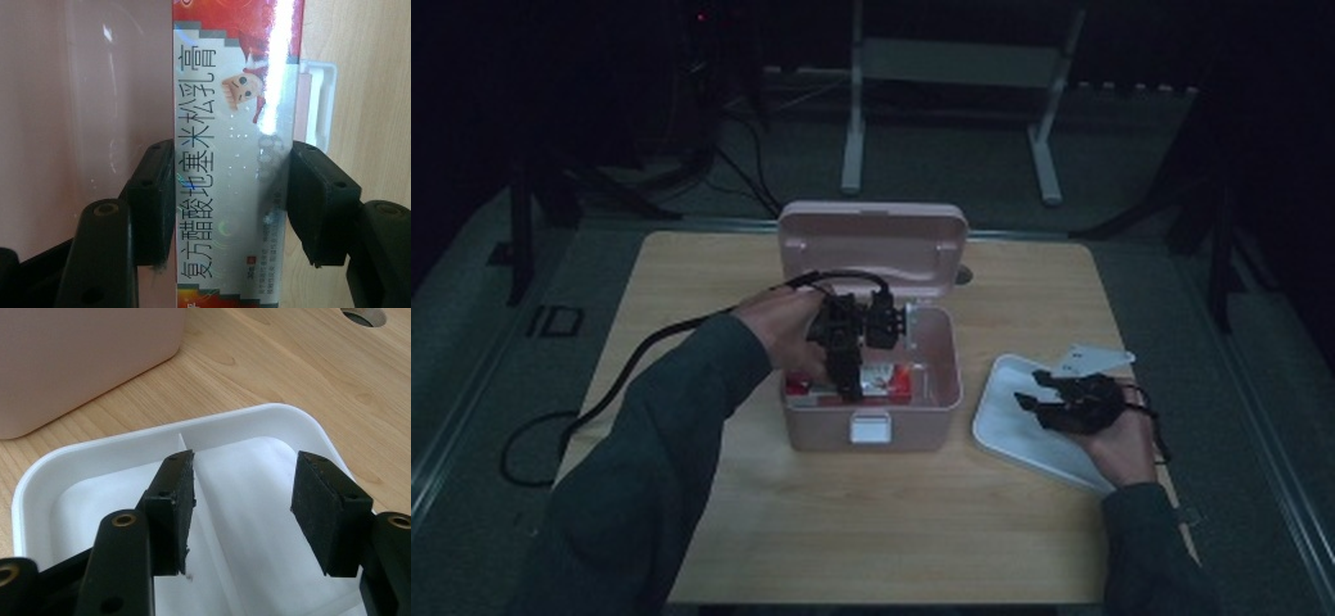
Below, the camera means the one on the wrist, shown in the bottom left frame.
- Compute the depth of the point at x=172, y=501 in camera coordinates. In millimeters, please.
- Roughly 74 mm.
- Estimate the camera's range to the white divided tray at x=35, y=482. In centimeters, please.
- Roughly 13 cm.
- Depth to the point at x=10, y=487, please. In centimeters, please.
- Roughly 15 cm.
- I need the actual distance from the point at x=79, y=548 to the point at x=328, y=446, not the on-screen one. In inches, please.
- Roughly 6 in.
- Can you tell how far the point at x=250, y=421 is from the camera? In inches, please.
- Roughly 7 in.
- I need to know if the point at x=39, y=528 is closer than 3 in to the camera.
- No.
